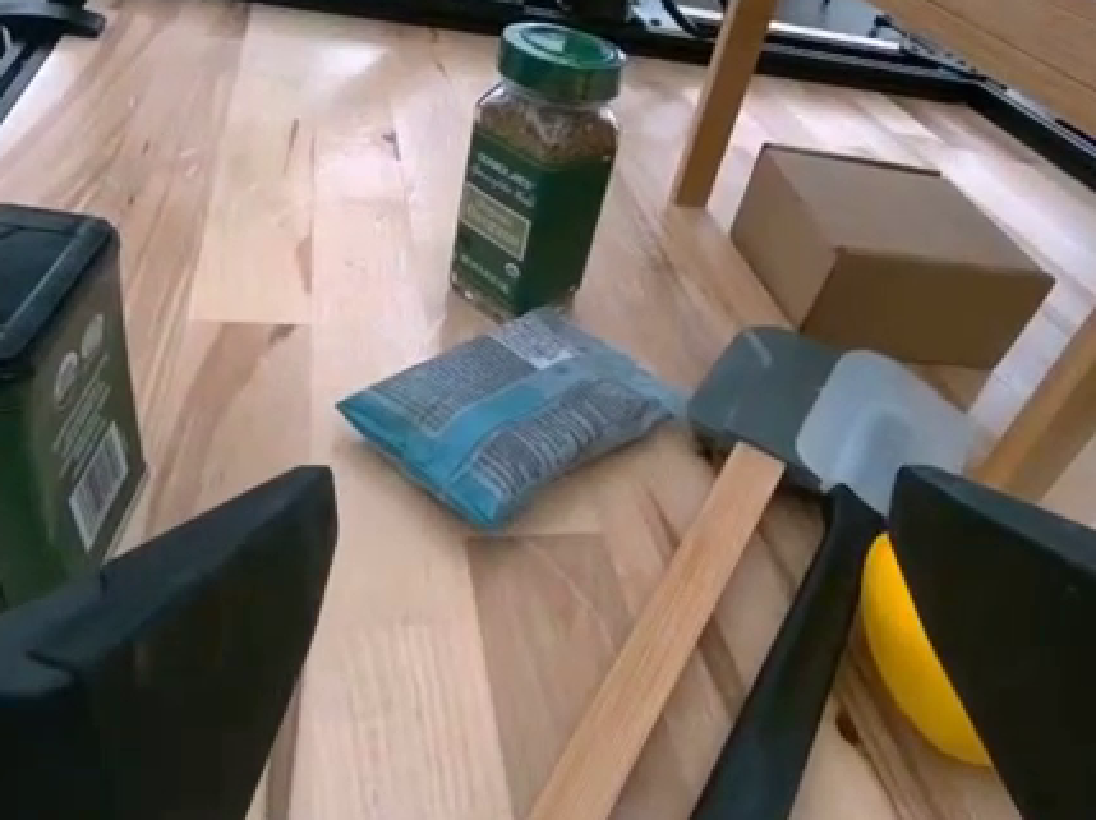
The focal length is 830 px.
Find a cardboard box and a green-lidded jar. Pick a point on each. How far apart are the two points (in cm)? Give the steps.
Cardboard box: at (892, 272), depth ~ 34.2 cm
Green-lidded jar: at (540, 162), depth ~ 29.1 cm
Gap in the image plane ~ 14.9 cm
Depth gap = 34.2 - 29.1 = 5.1 cm
Total distance = sqrt(gap in the image plane**2 + depth gap**2) = sqrt(14.9**2 + 5.1**2) = 15.7 cm
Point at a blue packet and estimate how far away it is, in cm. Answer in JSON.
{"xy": [494, 417], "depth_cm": 25.6}
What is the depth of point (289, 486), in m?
0.097
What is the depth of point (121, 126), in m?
0.401
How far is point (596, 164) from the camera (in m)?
0.306
